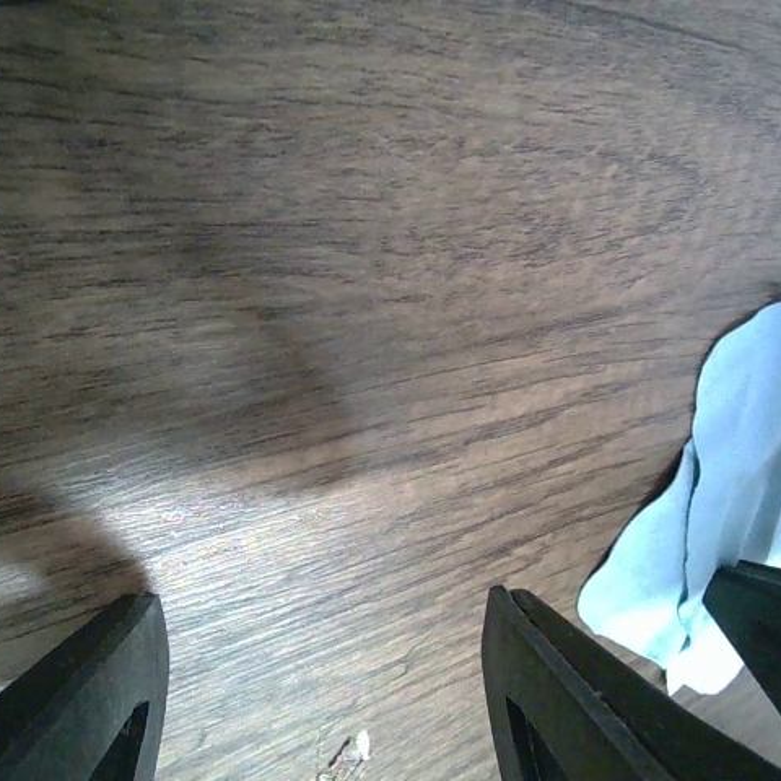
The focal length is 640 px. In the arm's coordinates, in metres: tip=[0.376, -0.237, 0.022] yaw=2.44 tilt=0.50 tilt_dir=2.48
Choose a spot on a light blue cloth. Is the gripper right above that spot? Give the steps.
Light blue cloth: pixel (744, 495)
Going straight down, the gripper lands at: (284, 573)
Offset right in the picture ~ 0.142 m
Offset up in the picture ~ -0.030 m, ignoring height (the point only appears above the landing spot because of the viewpoint)
Picture right, in the arm's axes = (cos(yaw), sin(yaw)) = (cos(2.44), sin(2.44)) = (-0.764, 0.645)
Picture up, in the arm's axes = (-sin(yaw), cos(yaw)) = (-0.645, -0.764)
Move = offset right * picture right + offset up * picture up = 0.142 * (-0.764, 0.645) + (-0.030) * (-0.645, -0.764) = (-0.089, 0.115) m
Target = tip + move = (0.376, -0.237) + (-0.089, 0.115) = (0.287, -0.122) m
Distance to move = sqrt((-0.089)**2 + 0.115**2) = 0.145 m
Lined up (within 0.02 m)? 0.145 >= 0.02, so no
